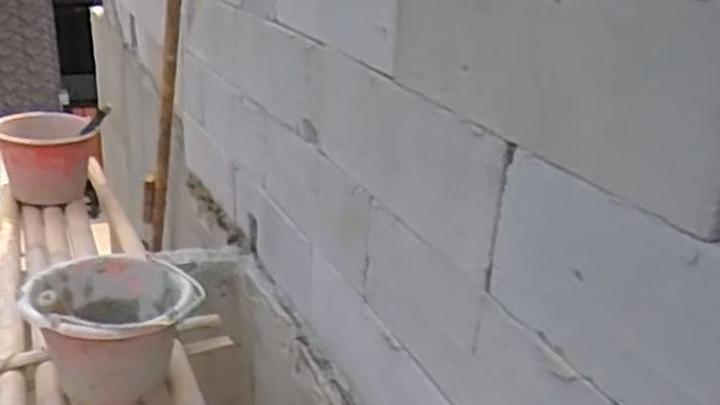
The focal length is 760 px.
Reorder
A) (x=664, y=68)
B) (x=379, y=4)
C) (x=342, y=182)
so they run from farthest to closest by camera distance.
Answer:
(x=342, y=182)
(x=379, y=4)
(x=664, y=68)

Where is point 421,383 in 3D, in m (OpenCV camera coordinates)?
(0.092, 0.275, 1.144)

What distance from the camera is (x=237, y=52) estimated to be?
1.858 meters

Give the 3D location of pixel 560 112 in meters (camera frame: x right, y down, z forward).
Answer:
(0.202, -0.091, 0.790)

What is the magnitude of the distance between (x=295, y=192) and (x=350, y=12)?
1.585 ft

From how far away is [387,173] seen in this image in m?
1.167

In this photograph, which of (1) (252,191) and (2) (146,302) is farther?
(1) (252,191)

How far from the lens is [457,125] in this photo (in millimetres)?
965

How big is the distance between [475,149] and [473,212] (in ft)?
0.262

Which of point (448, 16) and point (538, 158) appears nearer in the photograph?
point (538, 158)

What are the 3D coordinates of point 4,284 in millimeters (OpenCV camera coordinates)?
(-797, 183, 1666)

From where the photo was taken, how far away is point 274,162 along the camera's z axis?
5.612 feet

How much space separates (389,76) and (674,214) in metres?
0.553

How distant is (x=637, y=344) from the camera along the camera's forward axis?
0.715 metres

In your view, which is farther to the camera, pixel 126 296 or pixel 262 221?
pixel 262 221

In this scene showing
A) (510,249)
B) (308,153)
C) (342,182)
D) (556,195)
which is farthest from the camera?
(308,153)

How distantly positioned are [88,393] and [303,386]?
0.431 metres

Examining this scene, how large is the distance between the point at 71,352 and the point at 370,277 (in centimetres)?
51.4

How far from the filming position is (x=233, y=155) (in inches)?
78.22

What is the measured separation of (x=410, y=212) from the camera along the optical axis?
1116mm

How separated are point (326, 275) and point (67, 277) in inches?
18.97

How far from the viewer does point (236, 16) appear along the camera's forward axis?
1.833 m

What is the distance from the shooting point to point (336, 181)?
136.0 centimetres
